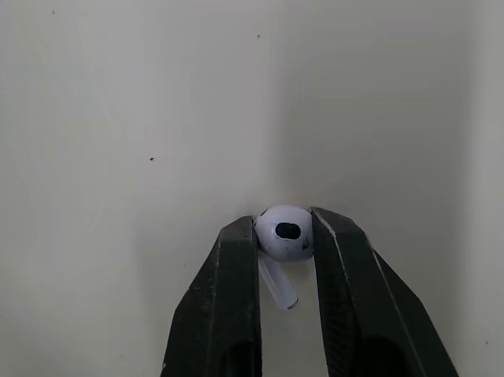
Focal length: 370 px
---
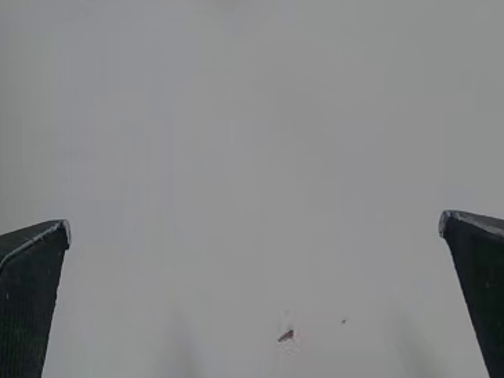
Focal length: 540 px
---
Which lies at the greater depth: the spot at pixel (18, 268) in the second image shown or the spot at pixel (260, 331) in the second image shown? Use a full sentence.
Out of the spot at pixel (18, 268) in the second image shown and the spot at pixel (260, 331) in the second image shown, the one further from the camera is the spot at pixel (260, 331) in the second image shown.

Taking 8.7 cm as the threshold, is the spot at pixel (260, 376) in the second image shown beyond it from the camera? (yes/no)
Yes.

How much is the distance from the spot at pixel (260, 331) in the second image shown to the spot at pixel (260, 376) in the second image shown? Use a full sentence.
The straight-line distance between the spot at pixel (260, 331) in the second image shown and the spot at pixel (260, 376) in the second image shown is 1.6 cm.

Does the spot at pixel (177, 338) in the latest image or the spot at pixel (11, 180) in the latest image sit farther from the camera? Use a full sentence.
Looking at the spot at pixel (177, 338) in the latest image and the spot at pixel (11, 180) in the latest image, the one further back is the spot at pixel (11, 180) in the latest image.

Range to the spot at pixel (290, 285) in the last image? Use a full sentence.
The spot at pixel (290, 285) in the last image has a depth from the camera of 20.5 cm.

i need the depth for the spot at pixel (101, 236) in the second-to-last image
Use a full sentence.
Seen from the camera, the spot at pixel (101, 236) in the second-to-last image lies at a depth of 10.4 cm.

